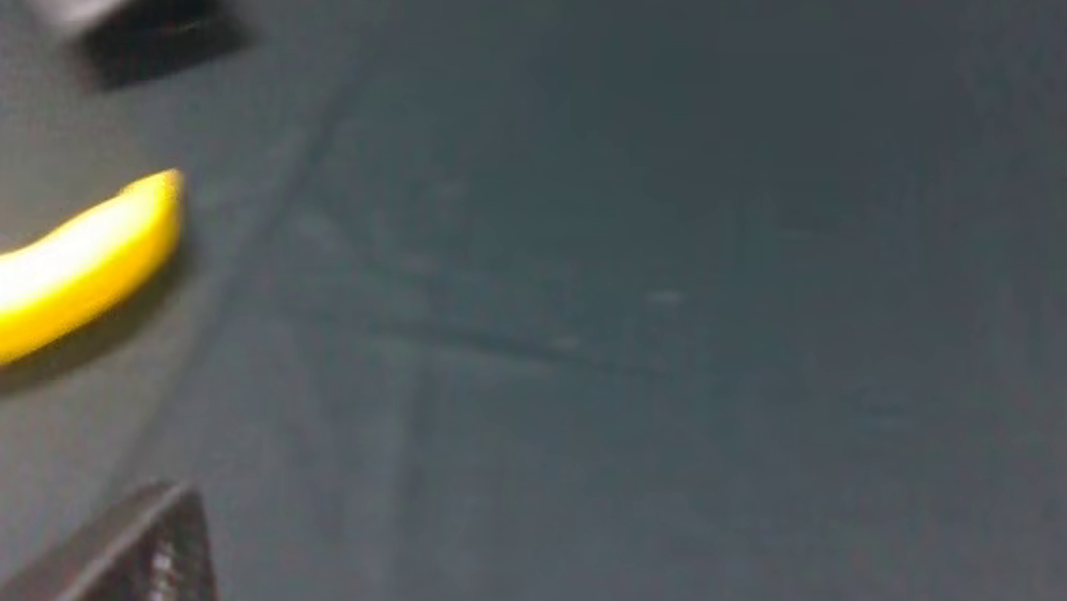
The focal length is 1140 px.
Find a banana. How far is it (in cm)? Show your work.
Location: (60, 281)
Opposite edges: (66, 224), (111, 308)
Size in pixels = sqrt((111 - 66)^2 + (308 - 224)^2) = 95 px
True size ≈ 3.6 cm
Distance from the camera = focal length * true size / size in pixels = 1140 * 3.6 / 95 = 43.2 cm
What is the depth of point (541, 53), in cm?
53.9
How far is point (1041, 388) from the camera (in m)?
0.415
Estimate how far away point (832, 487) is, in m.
0.394
